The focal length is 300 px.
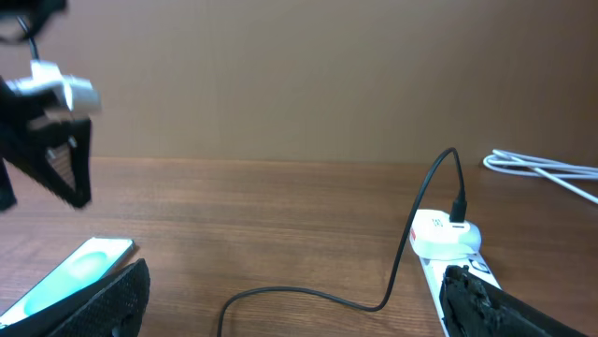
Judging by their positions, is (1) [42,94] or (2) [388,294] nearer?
(1) [42,94]

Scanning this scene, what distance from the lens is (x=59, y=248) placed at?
398mm

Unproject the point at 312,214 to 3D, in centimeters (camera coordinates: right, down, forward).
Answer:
(2.5, 7.1, 46.0)

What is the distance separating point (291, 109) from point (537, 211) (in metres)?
0.443

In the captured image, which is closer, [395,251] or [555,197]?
[395,251]

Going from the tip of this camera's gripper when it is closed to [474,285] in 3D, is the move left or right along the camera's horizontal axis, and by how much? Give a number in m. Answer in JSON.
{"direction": "right", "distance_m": 0.047}

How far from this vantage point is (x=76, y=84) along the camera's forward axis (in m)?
0.295

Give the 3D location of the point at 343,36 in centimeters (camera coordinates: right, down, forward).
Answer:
(8.4, -23.2, 53.8)

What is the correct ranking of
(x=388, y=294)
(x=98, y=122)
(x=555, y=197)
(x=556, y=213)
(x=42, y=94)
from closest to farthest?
(x=42, y=94) → (x=388, y=294) → (x=556, y=213) → (x=555, y=197) → (x=98, y=122)

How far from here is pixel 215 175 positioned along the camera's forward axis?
23.18 inches

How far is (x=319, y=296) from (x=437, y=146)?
1.402 ft

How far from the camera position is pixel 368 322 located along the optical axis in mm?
290

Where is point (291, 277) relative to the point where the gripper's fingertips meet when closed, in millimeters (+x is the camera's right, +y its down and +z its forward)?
(-4, 90, 250)

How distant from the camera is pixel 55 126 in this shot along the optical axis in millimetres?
239

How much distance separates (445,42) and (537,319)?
22.34 inches

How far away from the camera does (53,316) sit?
0.061m

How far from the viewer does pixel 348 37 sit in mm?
538

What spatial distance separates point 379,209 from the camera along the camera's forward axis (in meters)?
0.470

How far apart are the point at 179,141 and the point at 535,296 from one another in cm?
63.9

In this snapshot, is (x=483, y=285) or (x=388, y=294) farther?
(x=388, y=294)

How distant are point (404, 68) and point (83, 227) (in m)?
0.585

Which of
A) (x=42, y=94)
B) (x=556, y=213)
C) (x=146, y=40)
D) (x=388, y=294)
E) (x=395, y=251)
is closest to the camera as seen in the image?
(x=42, y=94)

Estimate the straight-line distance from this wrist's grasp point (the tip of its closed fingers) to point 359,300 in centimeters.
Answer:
25.2

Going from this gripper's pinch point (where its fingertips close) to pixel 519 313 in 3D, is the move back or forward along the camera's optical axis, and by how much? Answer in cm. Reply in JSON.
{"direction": "back", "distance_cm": 3.0}

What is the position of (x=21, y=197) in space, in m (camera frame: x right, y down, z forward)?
(-0.482, 0.052, 0.527)

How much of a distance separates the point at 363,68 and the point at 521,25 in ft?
0.876

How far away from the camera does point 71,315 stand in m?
0.063
